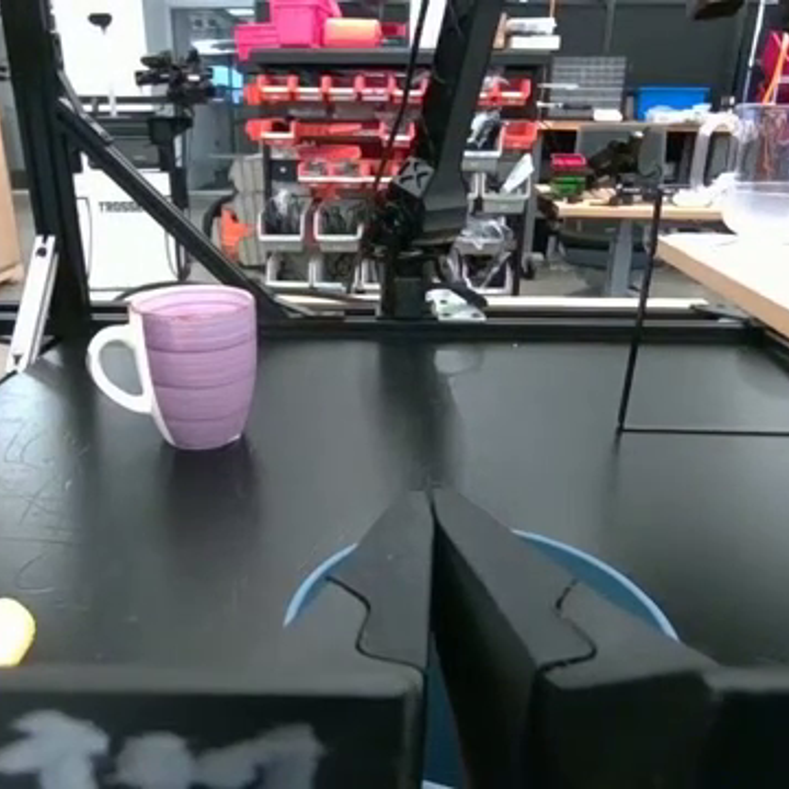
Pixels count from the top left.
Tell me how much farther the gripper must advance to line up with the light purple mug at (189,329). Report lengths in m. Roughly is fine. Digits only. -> 0.36
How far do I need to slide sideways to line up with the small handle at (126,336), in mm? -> left 175
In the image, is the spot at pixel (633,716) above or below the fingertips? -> below
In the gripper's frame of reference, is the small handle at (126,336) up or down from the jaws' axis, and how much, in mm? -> down 81
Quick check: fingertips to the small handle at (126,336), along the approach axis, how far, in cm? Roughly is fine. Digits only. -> 39
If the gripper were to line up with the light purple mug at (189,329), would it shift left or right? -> left
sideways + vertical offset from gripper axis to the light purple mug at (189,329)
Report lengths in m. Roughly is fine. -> left 0.12, down 0.07
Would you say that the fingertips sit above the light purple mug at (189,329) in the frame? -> no
